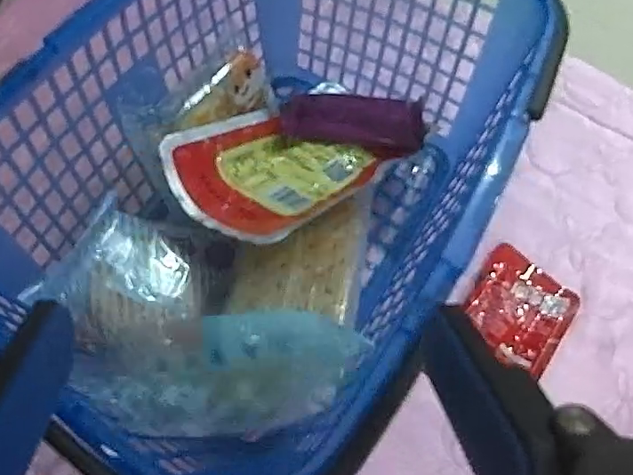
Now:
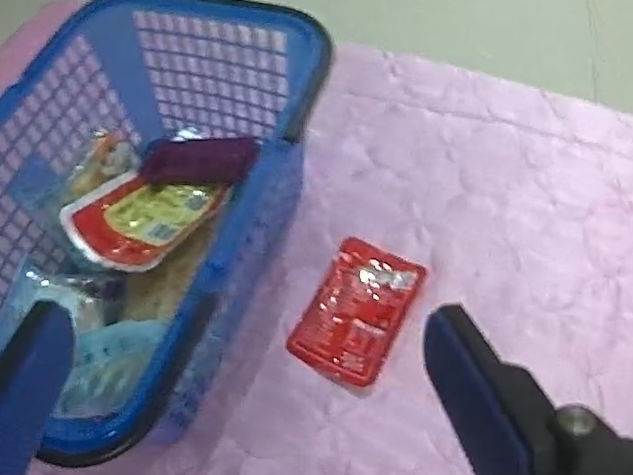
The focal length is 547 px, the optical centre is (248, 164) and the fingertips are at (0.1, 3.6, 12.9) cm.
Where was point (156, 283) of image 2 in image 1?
[276, 258]
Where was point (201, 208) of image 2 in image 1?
[344, 179]
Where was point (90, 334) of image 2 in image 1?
[216, 321]
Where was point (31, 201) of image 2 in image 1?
[132, 117]
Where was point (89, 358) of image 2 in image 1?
[216, 357]
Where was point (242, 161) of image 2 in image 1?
[411, 130]
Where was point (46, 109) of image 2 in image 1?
[178, 4]
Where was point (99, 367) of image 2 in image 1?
[229, 373]
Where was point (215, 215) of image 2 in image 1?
[362, 191]
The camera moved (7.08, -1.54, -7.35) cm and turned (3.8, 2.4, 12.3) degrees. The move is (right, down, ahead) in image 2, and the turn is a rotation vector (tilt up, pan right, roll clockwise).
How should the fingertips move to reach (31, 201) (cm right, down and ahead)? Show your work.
Match in image 1: (132, 117)
Lens distortion: too large to triangulate
Estimated depth ≈ 33.6 cm
Right of the camera ≈ -14.1 cm
Down from the camera ≈ 2.4 cm
From the fingertips = (right, down, depth) − fingertips = (-14.1, 2.4, 33.6) − (0.1, 3.6, 12.9) = (-14.2, -1.2, 20.7) cm
Between the fingers? no
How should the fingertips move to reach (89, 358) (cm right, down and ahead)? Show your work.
Match in image 1: (216, 357)
Lens distortion: too large to triangulate
Estimated depth ≈ 22.2 cm
Right of the camera ≈ -7.0 cm
Down from the camera ≈ 8.5 cm
From the fingertips = (right, down, depth) − fingertips = (-7.0, 8.5, 22.2) − (0.1, 3.6, 12.9) = (-7.1, 4.9, 9.3) cm
Between the fingers? no
